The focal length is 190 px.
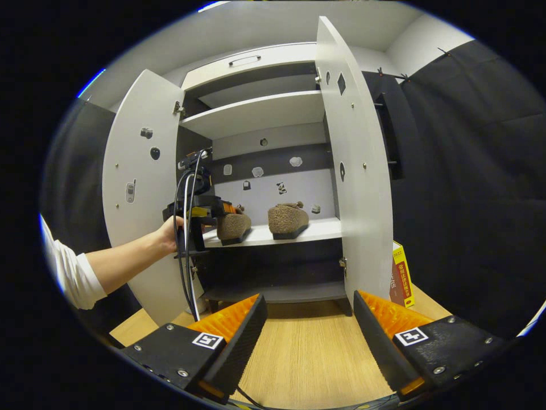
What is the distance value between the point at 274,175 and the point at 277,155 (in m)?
0.10

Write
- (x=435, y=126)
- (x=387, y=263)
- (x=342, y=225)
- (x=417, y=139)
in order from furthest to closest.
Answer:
1. (x=417, y=139)
2. (x=435, y=126)
3. (x=342, y=225)
4. (x=387, y=263)

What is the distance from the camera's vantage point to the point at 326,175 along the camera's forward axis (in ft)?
2.27

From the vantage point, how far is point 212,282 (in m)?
0.60

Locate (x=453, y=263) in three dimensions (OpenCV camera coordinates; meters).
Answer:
(0.895, 0.347, 0.521)

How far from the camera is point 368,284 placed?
20.8 centimetres

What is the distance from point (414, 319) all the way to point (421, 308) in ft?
1.90

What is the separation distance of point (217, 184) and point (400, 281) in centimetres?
82.0

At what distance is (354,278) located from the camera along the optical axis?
0.986 ft

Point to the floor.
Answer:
[306, 347]

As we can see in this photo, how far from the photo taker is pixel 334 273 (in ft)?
1.80

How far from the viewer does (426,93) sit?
0.54 m

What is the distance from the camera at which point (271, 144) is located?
28.35 inches

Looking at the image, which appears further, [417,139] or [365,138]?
[417,139]

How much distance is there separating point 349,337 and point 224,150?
35.68 inches

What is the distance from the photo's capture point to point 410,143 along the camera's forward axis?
72.0 cm

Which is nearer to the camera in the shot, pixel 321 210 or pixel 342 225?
pixel 342 225

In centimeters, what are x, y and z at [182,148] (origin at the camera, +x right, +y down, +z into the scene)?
(-32.6, -22.0, 54.8)
